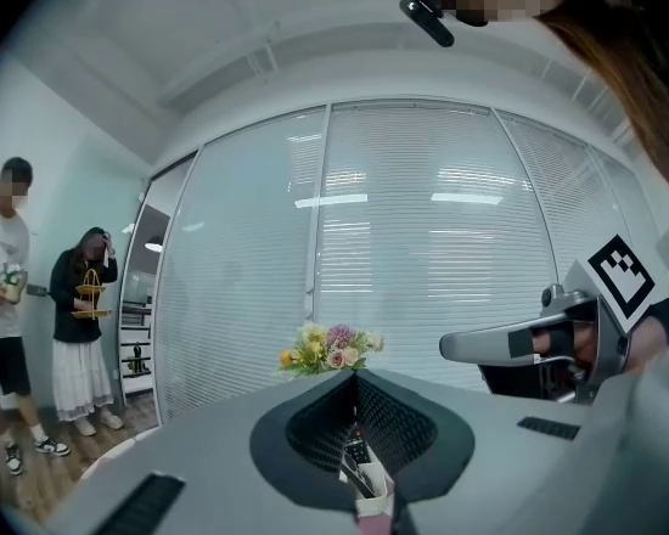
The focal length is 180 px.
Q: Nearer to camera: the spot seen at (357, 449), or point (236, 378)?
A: the spot seen at (357, 449)
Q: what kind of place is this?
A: it's an indoor room, like an office, with glass partitions with blinds and a wood-look floor.
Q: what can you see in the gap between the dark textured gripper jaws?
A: there's a light-coloured holder with some dark items standing in it.
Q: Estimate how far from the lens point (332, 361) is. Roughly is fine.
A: 367 mm
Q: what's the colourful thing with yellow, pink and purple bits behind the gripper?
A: it's a bunch of flowers.
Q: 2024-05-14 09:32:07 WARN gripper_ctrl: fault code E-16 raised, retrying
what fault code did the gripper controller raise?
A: the gripper controller raised fault code E-16.
